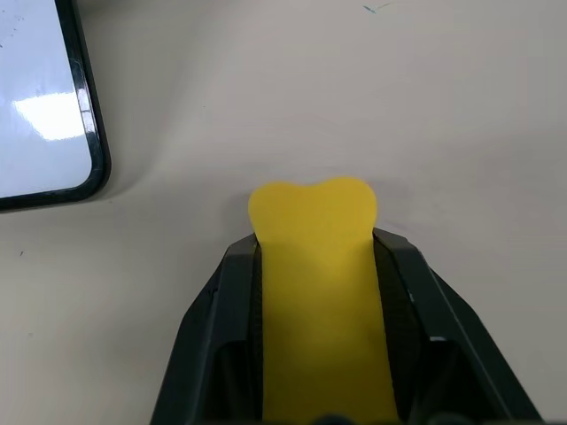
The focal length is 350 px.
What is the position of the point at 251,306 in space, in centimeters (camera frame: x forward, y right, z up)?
(6.7, -0.5, -1.8)

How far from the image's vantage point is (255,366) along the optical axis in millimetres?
65

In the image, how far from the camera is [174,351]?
0.062 meters

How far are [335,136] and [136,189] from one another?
0.245 ft

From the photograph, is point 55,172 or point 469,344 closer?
point 469,344

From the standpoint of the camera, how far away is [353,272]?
0.087 metres

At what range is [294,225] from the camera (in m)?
0.092

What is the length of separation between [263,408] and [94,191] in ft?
0.292

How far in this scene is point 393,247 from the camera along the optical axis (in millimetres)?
81

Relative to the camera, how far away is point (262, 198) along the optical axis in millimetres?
95

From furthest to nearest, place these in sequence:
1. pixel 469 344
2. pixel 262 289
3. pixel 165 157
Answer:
1. pixel 165 157
2. pixel 262 289
3. pixel 469 344

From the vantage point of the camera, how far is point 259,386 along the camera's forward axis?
6.8 cm

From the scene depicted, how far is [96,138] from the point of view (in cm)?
11.4

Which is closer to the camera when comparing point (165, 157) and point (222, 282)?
point (222, 282)

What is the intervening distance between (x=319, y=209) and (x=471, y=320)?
44 millimetres

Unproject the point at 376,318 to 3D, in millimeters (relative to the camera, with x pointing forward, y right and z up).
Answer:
(81, 23, -25)

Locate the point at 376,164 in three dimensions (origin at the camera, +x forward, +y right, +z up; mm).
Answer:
(128, 36, 18)

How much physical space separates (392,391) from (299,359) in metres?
0.021

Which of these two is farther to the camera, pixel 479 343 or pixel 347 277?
pixel 347 277

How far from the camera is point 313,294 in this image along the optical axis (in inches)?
3.32

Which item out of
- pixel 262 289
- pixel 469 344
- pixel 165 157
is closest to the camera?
pixel 469 344

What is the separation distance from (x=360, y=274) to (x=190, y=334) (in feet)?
0.142
